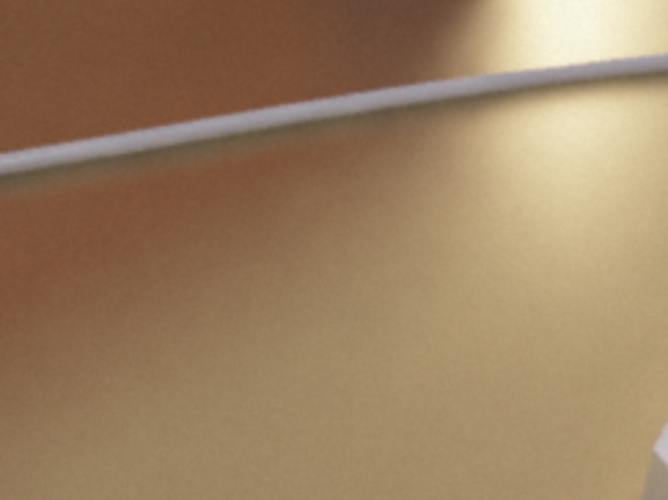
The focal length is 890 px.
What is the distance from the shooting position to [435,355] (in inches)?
7.04

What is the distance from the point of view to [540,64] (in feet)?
0.828

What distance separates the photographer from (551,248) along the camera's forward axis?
0.648 ft

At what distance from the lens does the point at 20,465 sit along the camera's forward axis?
172 mm

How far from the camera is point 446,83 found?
24.1 cm

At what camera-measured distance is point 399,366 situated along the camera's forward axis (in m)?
0.178
